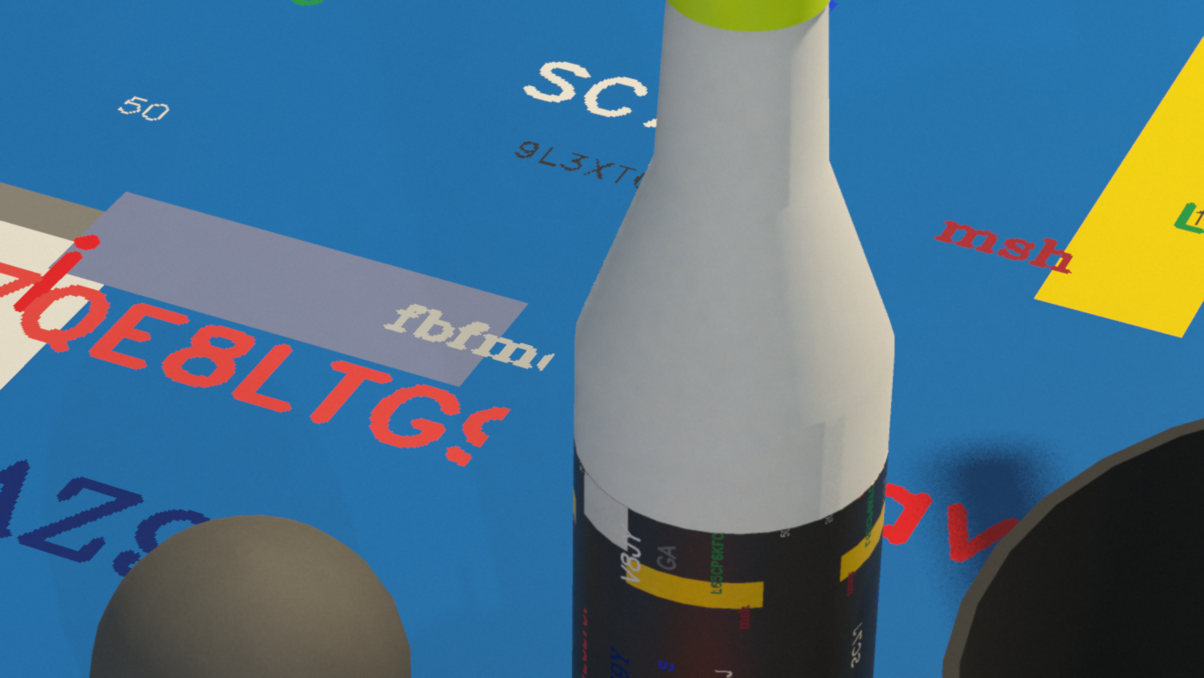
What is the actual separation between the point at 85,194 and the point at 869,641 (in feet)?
1.086

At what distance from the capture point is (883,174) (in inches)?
40.15

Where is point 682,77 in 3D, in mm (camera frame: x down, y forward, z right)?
(-46, 679, 14)

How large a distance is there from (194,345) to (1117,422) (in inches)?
8.94

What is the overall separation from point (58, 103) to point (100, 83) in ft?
0.048

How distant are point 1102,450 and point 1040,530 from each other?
0.209 m

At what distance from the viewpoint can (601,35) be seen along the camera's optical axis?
1075 millimetres

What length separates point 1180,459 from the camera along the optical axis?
2.434 feet

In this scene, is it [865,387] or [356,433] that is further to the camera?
[356,433]

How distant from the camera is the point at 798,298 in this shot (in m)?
0.695

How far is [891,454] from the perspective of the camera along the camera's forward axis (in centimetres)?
92.1

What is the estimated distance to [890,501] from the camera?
907mm

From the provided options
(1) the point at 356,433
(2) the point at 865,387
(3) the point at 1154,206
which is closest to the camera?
(2) the point at 865,387

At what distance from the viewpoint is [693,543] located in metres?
0.716

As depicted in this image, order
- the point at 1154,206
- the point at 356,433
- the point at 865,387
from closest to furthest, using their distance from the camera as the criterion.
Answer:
1. the point at 865,387
2. the point at 356,433
3. the point at 1154,206

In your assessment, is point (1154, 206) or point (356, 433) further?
point (1154, 206)

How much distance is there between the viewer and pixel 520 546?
0.892 m

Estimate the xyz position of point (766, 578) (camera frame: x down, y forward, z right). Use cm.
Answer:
(4.5, 72.0, 3.1)

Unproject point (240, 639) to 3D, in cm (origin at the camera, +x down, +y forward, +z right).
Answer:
(6.0, 77.2, -7.2)

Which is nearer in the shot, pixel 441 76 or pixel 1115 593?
pixel 1115 593

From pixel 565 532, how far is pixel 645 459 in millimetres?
189

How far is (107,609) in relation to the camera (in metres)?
0.796

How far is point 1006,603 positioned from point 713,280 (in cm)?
8.5
